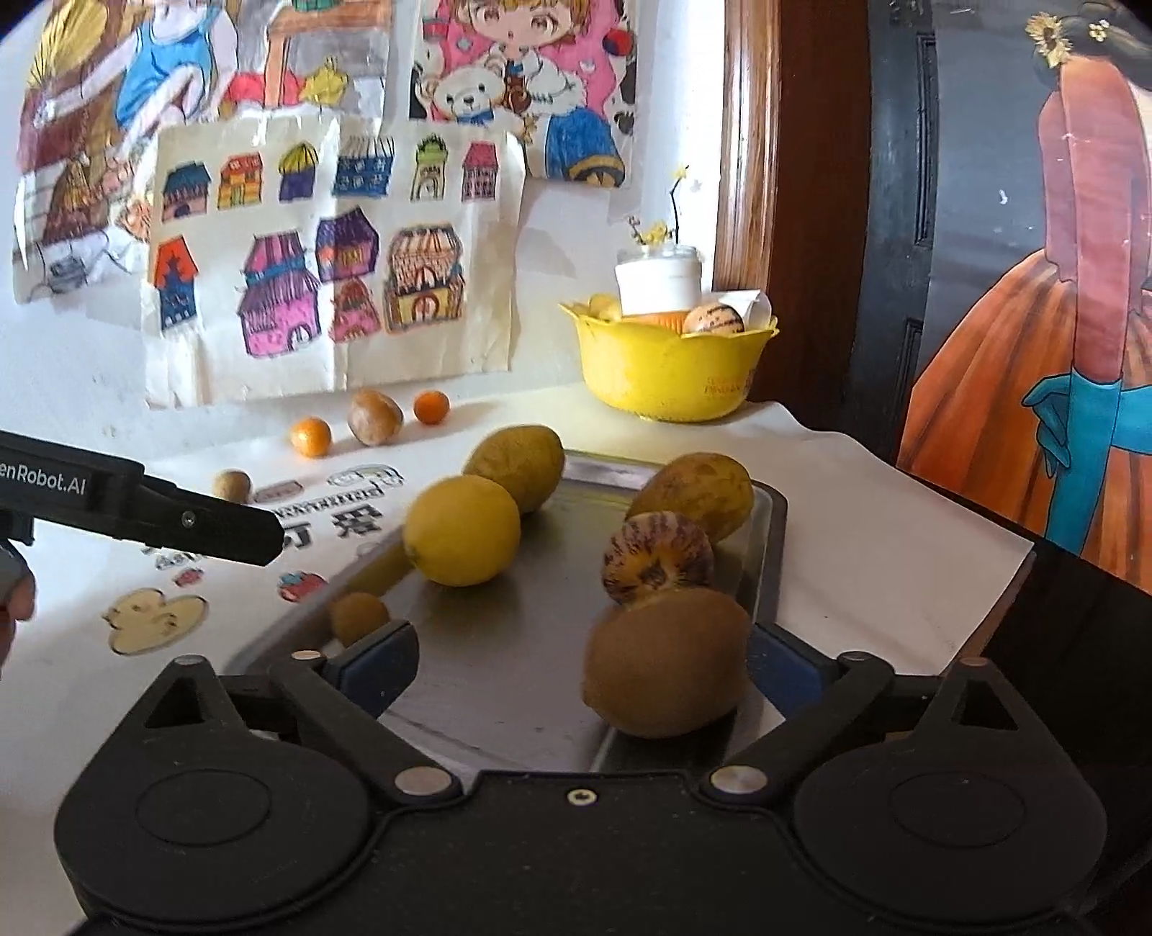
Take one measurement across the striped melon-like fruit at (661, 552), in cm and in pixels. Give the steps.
Real size ≈ 5.0 cm
Edge pixels: (603, 565), (709, 542)
Size in pixels = sqrt((709 - 603)^2 + (565 - 542)^2) = 108 px
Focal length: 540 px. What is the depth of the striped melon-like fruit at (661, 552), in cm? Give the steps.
Distance from the camera = focal length * real size / size in pixels = 540 * 5.0 / 108 = 25.0 cm
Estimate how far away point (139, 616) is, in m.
0.22
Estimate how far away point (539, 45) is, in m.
0.42
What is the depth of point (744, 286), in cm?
55.2
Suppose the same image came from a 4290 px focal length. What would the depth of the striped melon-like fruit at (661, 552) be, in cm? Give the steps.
Distance from the camera = focal length * real size / size in pixels = 4290 * 5.0 / 108 = 198.6 cm
